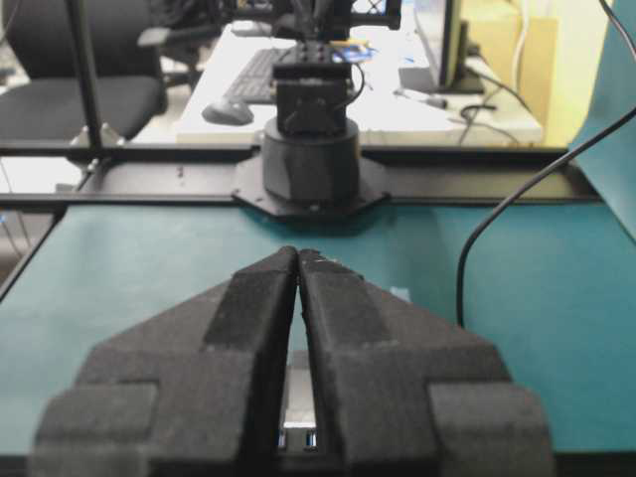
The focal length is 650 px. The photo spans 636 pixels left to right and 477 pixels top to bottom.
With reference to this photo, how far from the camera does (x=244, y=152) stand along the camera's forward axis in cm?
92.5

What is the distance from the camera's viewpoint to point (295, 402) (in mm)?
477

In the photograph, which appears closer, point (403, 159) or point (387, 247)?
point (387, 247)

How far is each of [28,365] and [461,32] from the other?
105.8 cm

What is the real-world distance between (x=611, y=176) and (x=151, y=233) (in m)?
0.569

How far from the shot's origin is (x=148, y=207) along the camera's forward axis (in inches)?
31.38

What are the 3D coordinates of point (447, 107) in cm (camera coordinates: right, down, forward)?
(24.0, -25.0, 116.3)

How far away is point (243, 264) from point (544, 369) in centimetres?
31.7

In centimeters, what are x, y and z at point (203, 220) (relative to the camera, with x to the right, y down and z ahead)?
(-13.3, -3.2, 77.4)

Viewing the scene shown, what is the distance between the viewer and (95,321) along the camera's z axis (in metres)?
0.600

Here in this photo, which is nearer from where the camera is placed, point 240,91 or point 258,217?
point 258,217

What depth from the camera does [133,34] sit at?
6.634ft

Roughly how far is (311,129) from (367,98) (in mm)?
499

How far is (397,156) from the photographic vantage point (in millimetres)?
935

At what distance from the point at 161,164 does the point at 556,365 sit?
1.935 feet

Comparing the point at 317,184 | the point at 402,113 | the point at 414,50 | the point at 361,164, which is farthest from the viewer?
the point at 414,50

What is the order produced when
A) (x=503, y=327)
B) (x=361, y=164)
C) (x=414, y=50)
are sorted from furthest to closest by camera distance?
(x=414, y=50), (x=361, y=164), (x=503, y=327)

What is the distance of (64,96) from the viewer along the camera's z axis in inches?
77.77

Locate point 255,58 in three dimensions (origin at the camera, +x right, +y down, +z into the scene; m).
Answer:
(-0.126, -0.406, 1.391)

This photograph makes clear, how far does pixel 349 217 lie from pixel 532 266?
0.214m

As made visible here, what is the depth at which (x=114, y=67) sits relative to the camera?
2.073m

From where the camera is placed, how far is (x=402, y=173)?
2.967 ft

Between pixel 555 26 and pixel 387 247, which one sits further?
pixel 555 26
